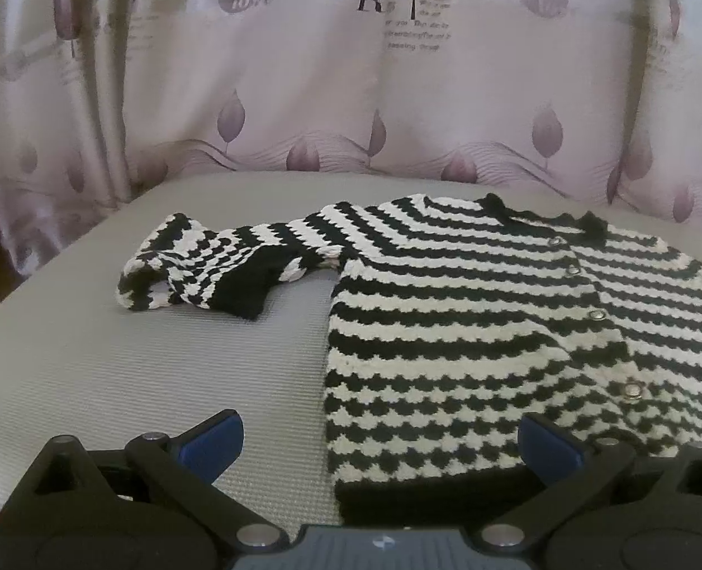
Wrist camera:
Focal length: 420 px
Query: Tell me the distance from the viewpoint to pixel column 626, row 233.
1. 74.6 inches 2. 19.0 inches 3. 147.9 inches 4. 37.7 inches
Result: 2. 19.0 inches
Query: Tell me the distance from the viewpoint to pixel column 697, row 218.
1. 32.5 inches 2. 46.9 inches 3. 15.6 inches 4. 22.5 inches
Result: 4. 22.5 inches
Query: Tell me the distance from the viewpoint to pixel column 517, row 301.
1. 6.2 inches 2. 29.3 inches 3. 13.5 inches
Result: 3. 13.5 inches
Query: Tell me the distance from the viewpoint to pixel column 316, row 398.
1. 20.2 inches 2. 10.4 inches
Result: 2. 10.4 inches
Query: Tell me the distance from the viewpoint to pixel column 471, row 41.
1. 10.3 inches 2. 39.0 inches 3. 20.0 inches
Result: 3. 20.0 inches
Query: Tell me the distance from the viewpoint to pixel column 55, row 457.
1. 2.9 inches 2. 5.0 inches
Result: 1. 2.9 inches
